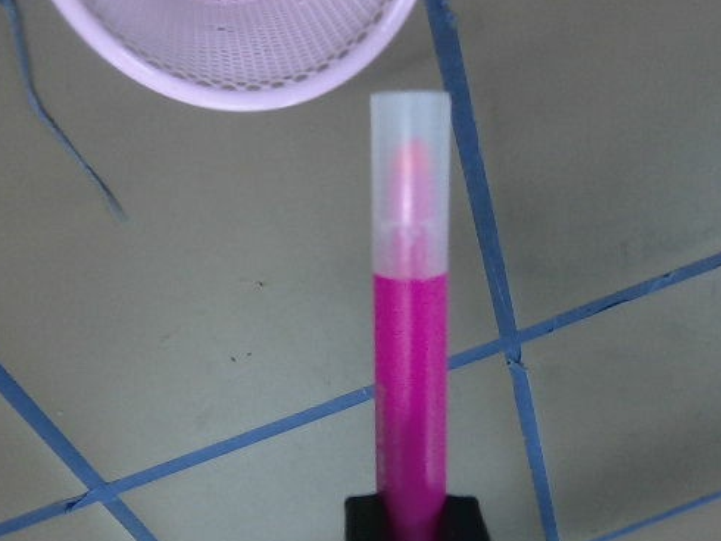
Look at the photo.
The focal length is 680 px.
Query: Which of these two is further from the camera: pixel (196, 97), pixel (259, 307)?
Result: pixel (259, 307)
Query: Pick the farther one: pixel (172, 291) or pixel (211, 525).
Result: pixel (211, 525)
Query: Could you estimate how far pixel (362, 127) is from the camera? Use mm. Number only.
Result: 287
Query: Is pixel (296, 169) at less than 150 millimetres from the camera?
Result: No
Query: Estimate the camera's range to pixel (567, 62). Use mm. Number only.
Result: 291
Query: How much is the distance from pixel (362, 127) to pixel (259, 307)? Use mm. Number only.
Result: 100
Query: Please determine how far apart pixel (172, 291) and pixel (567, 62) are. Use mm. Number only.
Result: 199
